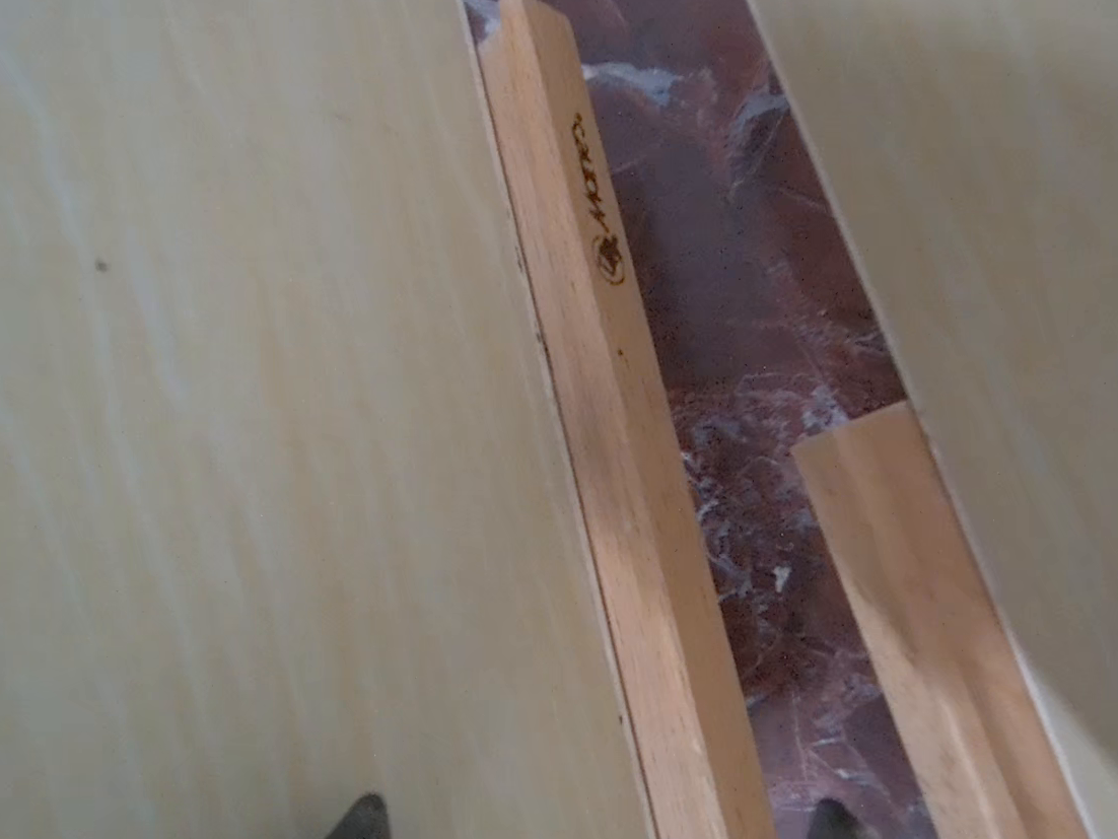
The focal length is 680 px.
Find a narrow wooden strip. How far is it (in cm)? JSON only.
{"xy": [657, 590], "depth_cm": 13.1}
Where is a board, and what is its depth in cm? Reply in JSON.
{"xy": [117, 561], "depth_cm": 8.2}
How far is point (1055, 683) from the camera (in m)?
0.120
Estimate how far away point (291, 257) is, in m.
0.106
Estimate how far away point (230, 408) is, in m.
0.095
